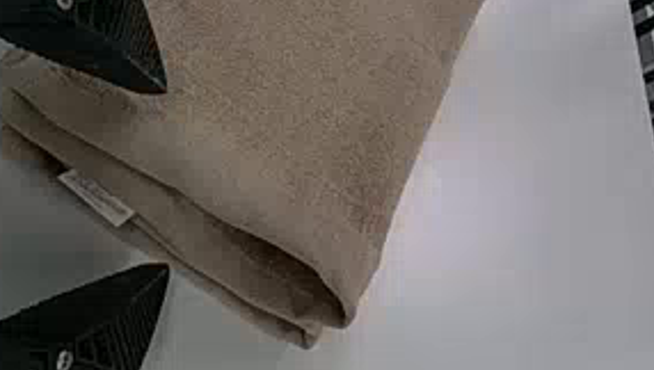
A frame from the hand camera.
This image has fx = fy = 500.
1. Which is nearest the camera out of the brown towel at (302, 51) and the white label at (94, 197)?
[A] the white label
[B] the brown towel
A
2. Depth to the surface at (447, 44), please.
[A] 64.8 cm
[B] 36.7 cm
B
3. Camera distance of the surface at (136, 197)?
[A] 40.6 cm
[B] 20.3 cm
B
